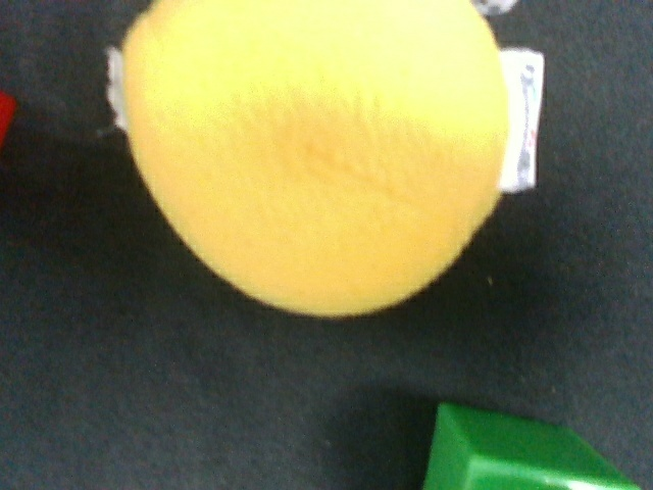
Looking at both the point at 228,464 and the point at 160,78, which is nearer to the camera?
the point at 160,78

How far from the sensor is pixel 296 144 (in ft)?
0.282

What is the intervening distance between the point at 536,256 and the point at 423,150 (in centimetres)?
6.8

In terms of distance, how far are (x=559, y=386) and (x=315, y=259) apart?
0.266 ft

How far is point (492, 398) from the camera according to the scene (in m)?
0.145

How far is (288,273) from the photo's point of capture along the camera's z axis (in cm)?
9.8

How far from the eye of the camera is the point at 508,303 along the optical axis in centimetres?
14.5

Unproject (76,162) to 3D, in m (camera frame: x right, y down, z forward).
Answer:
(-0.060, -0.020, 0.148)

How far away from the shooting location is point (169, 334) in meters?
0.147

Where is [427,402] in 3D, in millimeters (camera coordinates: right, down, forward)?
(23, 37, 145)

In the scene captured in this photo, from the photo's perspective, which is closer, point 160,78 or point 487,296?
point 160,78

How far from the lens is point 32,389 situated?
14.8 cm

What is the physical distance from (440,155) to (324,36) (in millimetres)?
23

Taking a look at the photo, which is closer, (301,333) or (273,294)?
(273,294)

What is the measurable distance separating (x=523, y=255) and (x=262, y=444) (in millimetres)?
75

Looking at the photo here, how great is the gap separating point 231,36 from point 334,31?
0.57 inches

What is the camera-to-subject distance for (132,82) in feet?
0.322

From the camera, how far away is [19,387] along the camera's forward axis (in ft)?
0.486

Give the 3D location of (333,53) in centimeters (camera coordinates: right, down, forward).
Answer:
(0.1, -2.7, 8.6)

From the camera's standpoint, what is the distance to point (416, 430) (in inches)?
5.73
